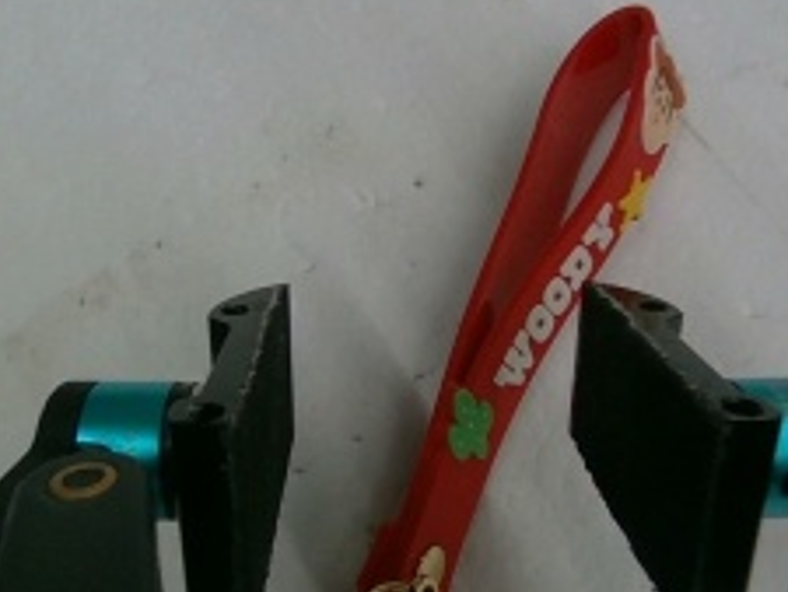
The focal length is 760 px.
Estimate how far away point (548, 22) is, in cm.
14.5
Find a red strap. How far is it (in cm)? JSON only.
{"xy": [551, 250], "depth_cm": 11.6}
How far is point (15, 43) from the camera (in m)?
0.154
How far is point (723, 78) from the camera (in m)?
0.139
